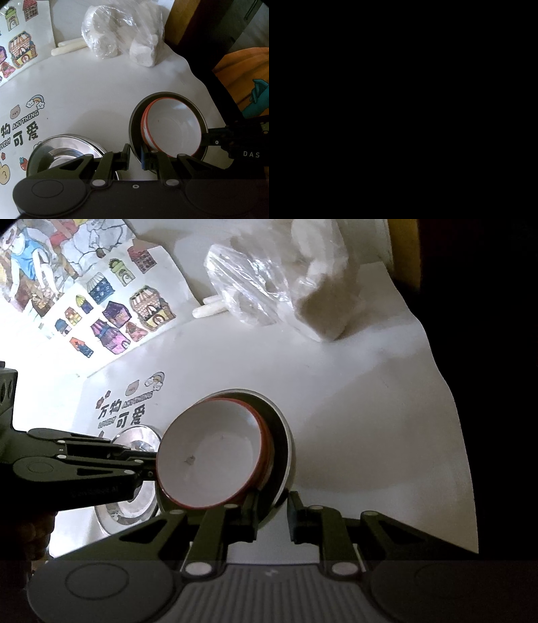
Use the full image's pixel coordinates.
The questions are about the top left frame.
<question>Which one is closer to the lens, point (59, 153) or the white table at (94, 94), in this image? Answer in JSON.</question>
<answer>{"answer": "point (59, 153)"}</answer>
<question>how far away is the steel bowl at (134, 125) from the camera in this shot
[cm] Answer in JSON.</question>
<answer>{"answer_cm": 15.6}</answer>
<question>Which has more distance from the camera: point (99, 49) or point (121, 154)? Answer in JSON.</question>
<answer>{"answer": "point (99, 49)"}</answer>
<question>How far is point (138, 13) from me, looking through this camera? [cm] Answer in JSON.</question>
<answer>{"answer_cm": 20.1}</answer>
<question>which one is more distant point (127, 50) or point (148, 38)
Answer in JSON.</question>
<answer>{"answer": "point (127, 50)"}</answer>
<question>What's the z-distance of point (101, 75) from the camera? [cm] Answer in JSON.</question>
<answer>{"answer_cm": 27.6}</answer>
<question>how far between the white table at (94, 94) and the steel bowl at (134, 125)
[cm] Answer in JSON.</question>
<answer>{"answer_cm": 14.2}</answer>
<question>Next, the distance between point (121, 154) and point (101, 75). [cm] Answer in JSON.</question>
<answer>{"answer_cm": 22.5}</answer>
